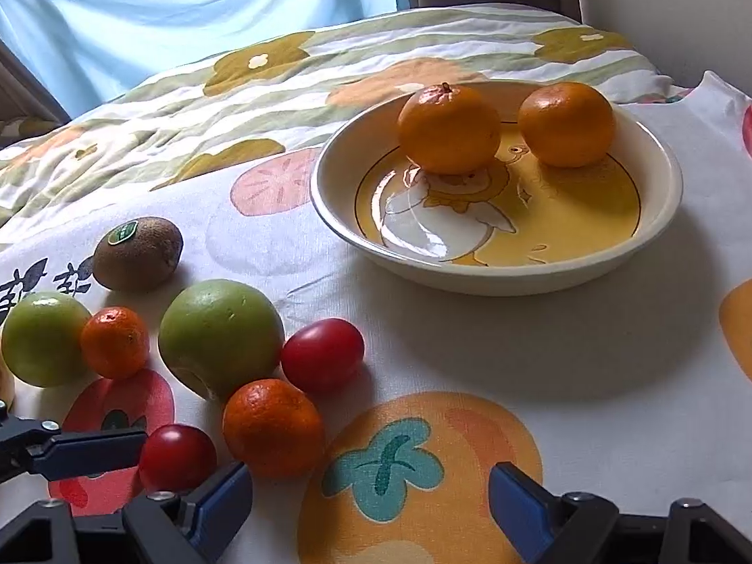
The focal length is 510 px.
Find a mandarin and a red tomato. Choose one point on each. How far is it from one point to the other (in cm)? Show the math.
Mandarin: pixel (273, 427), depth ≈ 17.4 cm
Red tomato: pixel (178, 458), depth ≈ 18.1 cm
Difference in the image plane ≈ 4.2 cm
Depth difference = 18.1 - 17.4 = 0.7 cm
Distance = √(difference in the image plane² + depth difference²) = √(4.2² + 0.7²) = 4.3 cm
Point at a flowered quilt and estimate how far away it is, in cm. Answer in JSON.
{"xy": [22, 159], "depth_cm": 96.8}
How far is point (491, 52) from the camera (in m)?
0.838
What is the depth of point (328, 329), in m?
0.204
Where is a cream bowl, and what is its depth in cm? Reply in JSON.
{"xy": [657, 220], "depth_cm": 19.0}
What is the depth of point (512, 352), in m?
0.206
